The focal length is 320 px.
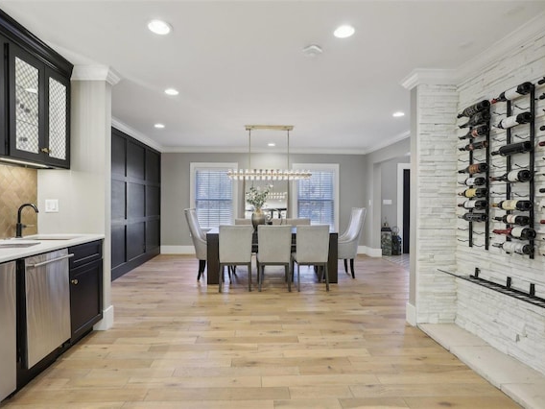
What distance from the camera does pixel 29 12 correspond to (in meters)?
2.08

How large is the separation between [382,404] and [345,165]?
6019 millimetres

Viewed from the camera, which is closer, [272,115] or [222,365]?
[222,365]

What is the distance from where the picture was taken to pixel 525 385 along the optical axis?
2.08 metres

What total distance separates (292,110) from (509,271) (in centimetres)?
297

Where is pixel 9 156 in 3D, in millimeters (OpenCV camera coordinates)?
(-1861, -342, 2198)

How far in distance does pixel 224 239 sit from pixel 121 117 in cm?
239

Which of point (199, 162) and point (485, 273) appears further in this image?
point (199, 162)

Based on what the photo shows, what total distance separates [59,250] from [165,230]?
505 cm

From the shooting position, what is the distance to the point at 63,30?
2289 mm

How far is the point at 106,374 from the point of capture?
2236 mm

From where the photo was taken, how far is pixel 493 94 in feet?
8.83

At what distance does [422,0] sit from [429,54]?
83cm

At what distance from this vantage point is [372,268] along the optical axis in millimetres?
5948

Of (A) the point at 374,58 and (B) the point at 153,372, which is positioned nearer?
(B) the point at 153,372

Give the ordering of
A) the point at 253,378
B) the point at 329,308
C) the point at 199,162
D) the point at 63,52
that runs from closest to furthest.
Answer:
the point at 253,378 < the point at 63,52 < the point at 329,308 < the point at 199,162

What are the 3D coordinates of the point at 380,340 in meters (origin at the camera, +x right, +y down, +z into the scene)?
(0.96, 1.21, 2.85)

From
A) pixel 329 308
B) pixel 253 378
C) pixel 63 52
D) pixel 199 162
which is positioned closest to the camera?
pixel 253 378

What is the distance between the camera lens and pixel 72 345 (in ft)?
8.65

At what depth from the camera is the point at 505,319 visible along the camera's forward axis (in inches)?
99.9

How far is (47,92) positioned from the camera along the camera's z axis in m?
2.59

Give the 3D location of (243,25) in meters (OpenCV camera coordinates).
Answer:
(-0.21, -1.25, 2.21)

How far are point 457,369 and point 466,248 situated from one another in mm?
1109
